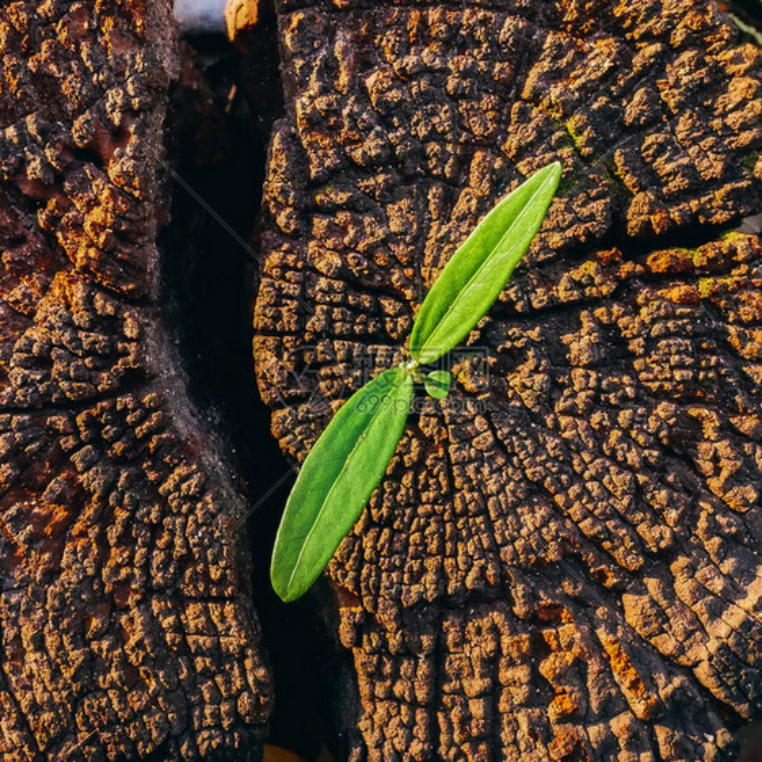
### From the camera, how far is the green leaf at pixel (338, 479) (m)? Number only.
0.153

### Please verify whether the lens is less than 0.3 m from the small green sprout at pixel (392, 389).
yes

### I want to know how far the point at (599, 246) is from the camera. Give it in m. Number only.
0.161

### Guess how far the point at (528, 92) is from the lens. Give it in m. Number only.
0.160

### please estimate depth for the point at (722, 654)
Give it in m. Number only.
0.154

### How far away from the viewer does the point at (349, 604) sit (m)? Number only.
0.163

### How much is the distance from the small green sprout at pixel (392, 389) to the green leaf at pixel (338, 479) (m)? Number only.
0.015

